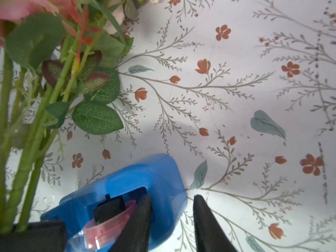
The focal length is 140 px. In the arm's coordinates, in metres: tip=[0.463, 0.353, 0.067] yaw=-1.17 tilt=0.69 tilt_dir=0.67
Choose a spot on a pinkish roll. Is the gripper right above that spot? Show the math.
Pinkish roll: at (108, 226)
Where the gripper would land: (175, 200)
Error right in the picture ≈ -0.034 m
Error up in the picture ≈ -0.007 m
Picture right, in the arm's axes = (cos(yaw), sin(yaw)) = (cos(-1.17), sin(-1.17)) = (0.390, -0.921)
Picture up, in the arm's axes = (-sin(yaw), cos(yaw)) = (0.921, 0.390)
Move = error right × picture right + error up × picture up = -0.034 × (0.390, -0.921) + (-0.007) × (0.921, 0.390) = (-0.020, 0.029) m
New position = tip + move = (0.463, 0.353) + (-0.020, 0.029) = (0.443, 0.382) m
Length of the move = √((-0.020)² + 0.029²) = 0.035 m
Lined up (within 0.02 m)? 0.035 ≥ 0.02, so no
